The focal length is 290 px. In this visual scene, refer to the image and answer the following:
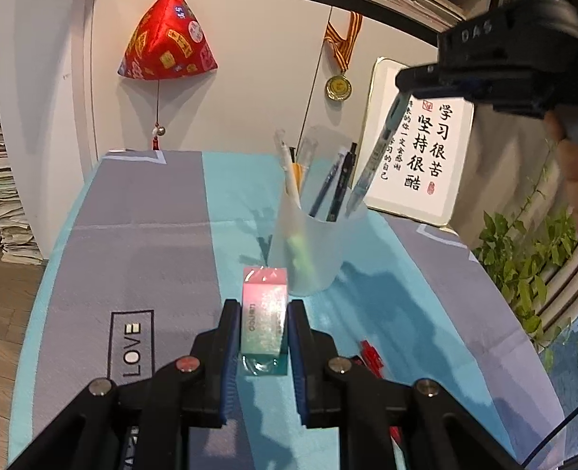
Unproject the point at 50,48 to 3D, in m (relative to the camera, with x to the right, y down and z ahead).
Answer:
(-0.469, -0.382, 0.341)

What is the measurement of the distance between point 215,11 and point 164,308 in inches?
22.55

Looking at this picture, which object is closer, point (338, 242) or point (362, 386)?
point (362, 386)

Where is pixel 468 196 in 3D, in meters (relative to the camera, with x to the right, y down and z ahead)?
(0.636, -0.134, 0.878)

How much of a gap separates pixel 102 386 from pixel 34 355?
190mm

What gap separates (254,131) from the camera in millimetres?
671

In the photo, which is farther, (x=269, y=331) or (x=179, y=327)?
(x=179, y=327)

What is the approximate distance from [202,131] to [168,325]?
53.7 cm

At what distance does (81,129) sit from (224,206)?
1.530 ft

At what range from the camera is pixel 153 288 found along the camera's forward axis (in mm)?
244

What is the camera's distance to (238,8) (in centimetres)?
46.3

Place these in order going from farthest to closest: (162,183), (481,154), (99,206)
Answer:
1. (481,154)
2. (162,183)
3. (99,206)

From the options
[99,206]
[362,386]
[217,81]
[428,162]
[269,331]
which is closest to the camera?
[362,386]

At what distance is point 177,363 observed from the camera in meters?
0.07

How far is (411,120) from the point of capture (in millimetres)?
400

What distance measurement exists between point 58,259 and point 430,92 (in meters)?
0.36

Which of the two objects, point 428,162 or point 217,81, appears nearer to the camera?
point 428,162

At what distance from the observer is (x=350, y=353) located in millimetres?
242

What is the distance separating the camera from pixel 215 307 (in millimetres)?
248

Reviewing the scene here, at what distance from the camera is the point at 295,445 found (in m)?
0.17

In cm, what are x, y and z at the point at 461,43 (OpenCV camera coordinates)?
(8.2, -8.8, 9.6)

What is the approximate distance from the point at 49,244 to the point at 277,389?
33.25 inches

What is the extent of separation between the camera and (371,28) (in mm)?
542
